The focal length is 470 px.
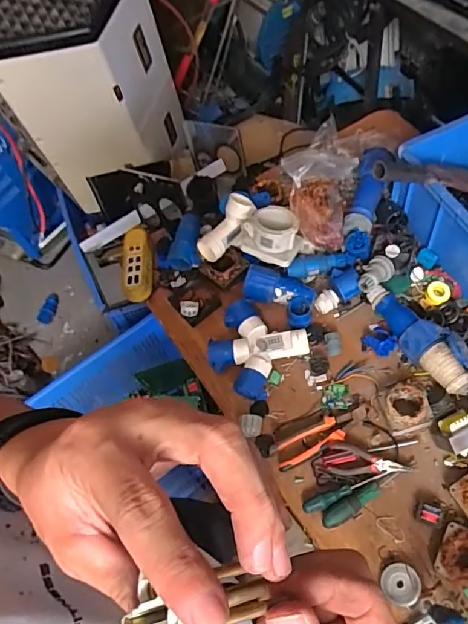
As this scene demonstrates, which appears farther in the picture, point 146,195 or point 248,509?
point 146,195

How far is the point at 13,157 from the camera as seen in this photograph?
5.831 ft

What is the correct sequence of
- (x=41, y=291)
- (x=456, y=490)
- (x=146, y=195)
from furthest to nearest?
1. (x=41, y=291)
2. (x=146, y=195)
3. (x=456, y=490)

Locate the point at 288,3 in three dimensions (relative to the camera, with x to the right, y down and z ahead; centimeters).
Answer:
(25.7, -121.6, 209.4)

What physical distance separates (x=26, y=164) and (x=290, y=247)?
120.2 centimetres

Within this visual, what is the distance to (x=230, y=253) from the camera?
102.0 centimetres

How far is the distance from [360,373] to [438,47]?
146.0 cm

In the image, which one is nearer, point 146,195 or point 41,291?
point 146,195

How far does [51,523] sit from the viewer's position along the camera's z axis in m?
0.19

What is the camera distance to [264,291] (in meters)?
0.96

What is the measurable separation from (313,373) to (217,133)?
0.93 metres

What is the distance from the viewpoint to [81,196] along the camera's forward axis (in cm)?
167.2

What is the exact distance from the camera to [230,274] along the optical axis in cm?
100.7

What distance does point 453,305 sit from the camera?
2.909ft

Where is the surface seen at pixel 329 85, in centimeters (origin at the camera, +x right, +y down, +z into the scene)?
(38.3, -81.5, 185.0)

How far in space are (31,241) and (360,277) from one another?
149.4 centimetres

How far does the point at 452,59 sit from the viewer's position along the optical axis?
1.74 meters

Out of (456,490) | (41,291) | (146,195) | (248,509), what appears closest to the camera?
(248,509)

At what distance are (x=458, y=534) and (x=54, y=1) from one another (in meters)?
1.41

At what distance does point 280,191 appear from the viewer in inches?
43.33

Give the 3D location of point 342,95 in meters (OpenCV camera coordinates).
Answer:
(0.415, -0.751, 1.768)

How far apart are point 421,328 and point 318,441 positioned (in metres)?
0.28
